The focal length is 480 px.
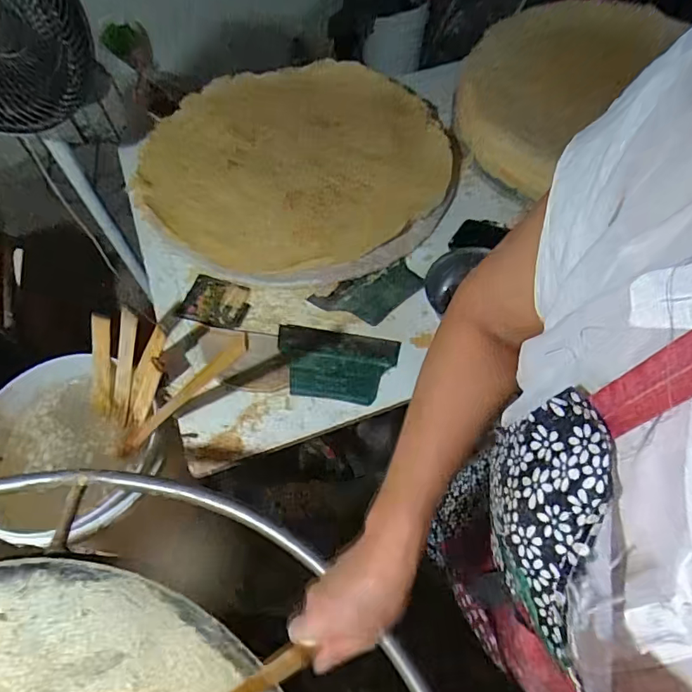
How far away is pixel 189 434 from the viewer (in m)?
0.720

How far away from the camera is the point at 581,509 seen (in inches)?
9.73

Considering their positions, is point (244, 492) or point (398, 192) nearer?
point (398, 192)

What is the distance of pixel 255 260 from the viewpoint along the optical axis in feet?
2.894

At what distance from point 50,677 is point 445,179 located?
1.009 m

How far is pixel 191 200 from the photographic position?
3.029 feet

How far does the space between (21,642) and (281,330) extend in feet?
1.652

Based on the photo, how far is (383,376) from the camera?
751mm

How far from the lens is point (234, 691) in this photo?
0.402m

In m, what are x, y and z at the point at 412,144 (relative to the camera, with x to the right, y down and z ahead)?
(0.144, -0.438, 1.050)

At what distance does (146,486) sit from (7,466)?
1.300ft

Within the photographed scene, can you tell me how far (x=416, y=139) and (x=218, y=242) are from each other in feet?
1.642

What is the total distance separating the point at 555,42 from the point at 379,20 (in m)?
0.991

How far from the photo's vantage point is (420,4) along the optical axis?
1914 millimetres

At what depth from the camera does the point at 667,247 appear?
0.207 metres

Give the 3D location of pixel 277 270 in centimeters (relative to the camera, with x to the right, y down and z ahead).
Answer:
(-12.3, -13.5, 87.2)

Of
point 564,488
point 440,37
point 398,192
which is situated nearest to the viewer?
point 564,488

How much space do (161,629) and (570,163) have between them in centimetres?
48.3

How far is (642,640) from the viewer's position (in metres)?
0.225

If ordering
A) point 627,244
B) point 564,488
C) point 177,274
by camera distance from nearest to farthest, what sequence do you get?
point 627,244
point 564,488
point 177,274

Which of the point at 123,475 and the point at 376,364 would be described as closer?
the point at 123,475

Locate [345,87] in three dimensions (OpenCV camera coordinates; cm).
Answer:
(-0.2, -54.3, 101.5)
